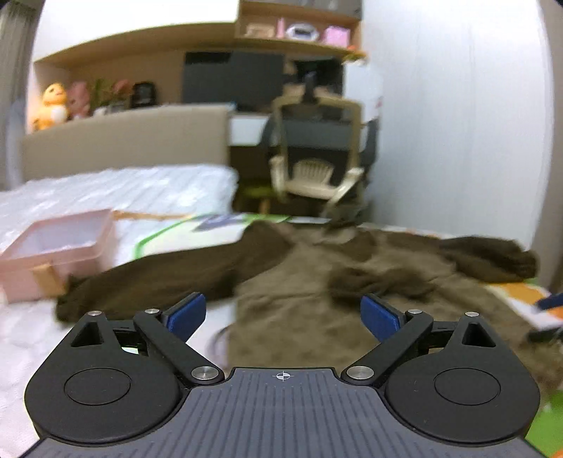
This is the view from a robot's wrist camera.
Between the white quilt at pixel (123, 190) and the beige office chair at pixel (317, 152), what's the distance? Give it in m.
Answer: Roughly 0.98 m.
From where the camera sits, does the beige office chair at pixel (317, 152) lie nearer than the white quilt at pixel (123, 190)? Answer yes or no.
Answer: No
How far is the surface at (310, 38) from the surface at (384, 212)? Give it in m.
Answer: My estimate is 1.40 m.
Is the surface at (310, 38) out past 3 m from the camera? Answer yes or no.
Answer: No
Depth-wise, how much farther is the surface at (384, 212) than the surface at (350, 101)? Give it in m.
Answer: Roughly 0.51 m farther from the camera.
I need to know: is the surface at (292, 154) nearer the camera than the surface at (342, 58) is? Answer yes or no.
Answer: Yes
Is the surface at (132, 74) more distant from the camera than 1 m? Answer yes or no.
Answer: Yes
